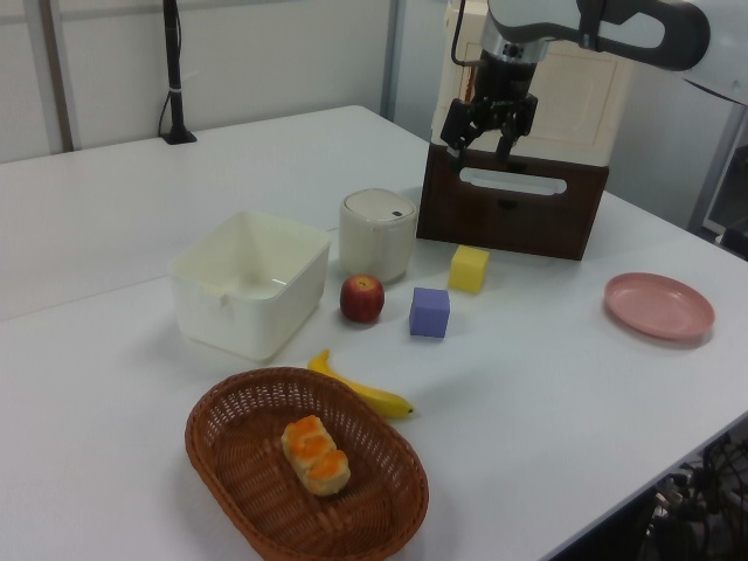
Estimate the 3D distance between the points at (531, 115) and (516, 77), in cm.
10.9
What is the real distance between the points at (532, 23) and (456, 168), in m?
0.282
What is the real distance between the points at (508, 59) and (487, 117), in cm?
8.3
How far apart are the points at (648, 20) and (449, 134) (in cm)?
34.7
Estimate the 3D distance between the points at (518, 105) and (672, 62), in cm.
34.3
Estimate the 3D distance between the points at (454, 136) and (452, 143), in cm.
1.0
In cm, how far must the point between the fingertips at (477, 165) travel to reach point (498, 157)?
4.4
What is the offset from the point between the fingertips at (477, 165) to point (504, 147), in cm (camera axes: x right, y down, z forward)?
4.1, -2.7, 0.9
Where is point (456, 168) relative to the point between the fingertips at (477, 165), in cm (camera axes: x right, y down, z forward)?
-3.5, 1.1, -3.5
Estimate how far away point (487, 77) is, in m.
0.928
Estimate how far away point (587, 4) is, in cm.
69.4
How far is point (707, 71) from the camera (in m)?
0.652
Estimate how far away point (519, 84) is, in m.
0.925
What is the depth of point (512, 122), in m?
0.992
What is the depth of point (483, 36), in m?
0.913
